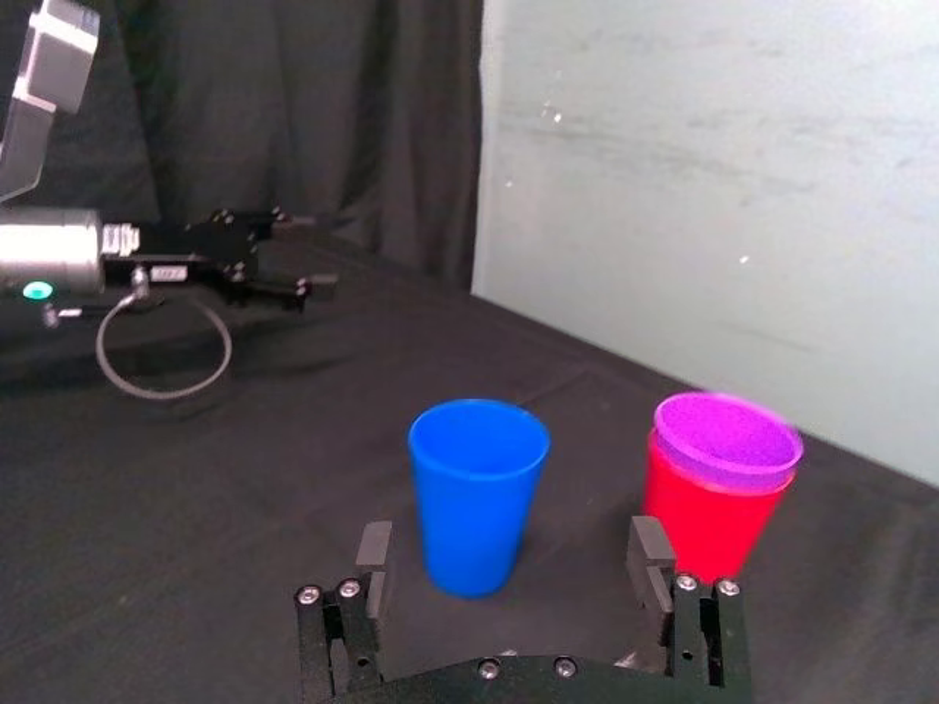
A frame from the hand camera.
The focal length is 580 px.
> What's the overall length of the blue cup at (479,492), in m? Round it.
approx. 0.10 m
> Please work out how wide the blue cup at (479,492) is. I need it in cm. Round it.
approx. 6 cm
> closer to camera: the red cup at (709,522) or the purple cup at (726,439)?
the red cup
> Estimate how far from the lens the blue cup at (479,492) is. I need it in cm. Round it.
approx. 24 cm
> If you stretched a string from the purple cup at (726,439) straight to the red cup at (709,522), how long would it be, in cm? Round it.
approx. 6 cm
